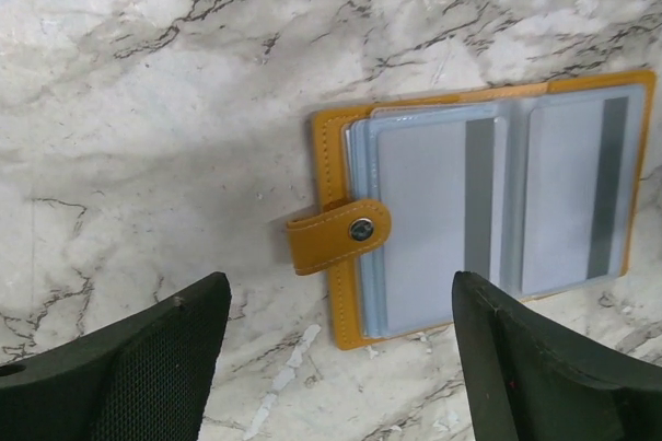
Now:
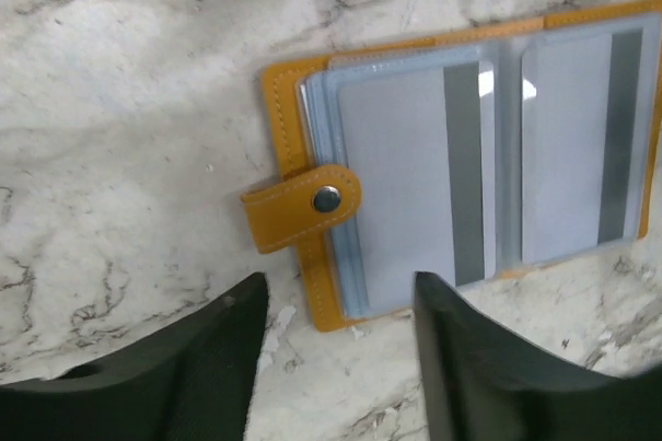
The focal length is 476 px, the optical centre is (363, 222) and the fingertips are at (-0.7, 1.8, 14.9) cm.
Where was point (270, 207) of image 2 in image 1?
[311, 234]
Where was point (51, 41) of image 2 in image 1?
[139, 80]
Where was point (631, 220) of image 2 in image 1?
[615, 259]
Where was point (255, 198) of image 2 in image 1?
[299, 225]
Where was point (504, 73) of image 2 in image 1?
[515, 128]
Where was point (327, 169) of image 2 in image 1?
[364, 202]
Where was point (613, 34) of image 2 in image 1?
[604, 99]
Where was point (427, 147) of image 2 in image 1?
[448, 187]
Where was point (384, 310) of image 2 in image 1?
[399, 331]
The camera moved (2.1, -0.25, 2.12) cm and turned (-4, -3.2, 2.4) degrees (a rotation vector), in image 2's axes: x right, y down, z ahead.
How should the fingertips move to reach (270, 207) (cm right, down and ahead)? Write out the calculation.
Match in image 1: (311, 234)
Lens distortion: small
With the camera's turn undone = (311, 234) rotated by (4, 3.2, -2.4) degrees = (338, 202)
Shift in x = 338 - 270 = 68 px
Pixels from centre = 338 - 363 = -25 px
Depth = (focal length * move right - pixels from centre * move ahead) / shift = (476 * 2.1 - (-25) * 2.12) / 68 = (999.6 - (-53)) / 68 = 1052.6 / 68 = 15.5 cm
Right of the camera = (x - centre x) * depth / focal length = (270 - 363) * 15.5 / 476 = -3.0 cm
Down from the camera = (y - centre y) * depth / focal length = (207 - 222) * 15.5 / 476 = -0.5 cm
Offset = (right, down, depth) - fingertips = (-3.0, -0.5, 15.5) - (-0.7, 1.8, 14.9) = (-2.3, -2.3, 0.6) cm
Between the fingers? no
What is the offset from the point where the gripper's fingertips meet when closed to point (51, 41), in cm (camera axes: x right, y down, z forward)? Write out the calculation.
Match in image 1: (139, 80)
Lens distortion: small
With the camera's turn undone = (139, 80) rotated by (4, 3.2, -2.4) degrees = (160, 56)
Shift in x = 160 - 51 = 109 px
Pixels from centre = 160 - 363 = -203 px
Depth = (focal length * move right - pixels from centre * move ahead) / shift = (476 * 2.1 - (-203) * 2.12) / 109 = (999.6 - (-430.36)) / 109 = 1429.96 / 109 = 13.1 cm
Right of the camera: about -8.7 cm
Down from the camera: about -5.1 cm
Offset = (right, down, depth) - fingertips = (-8.7, -5.1, 13.1) - (-0.7, 1.8, 14.9) = (-8.0, -6.9, -1.8) cm
Between the fingers? no
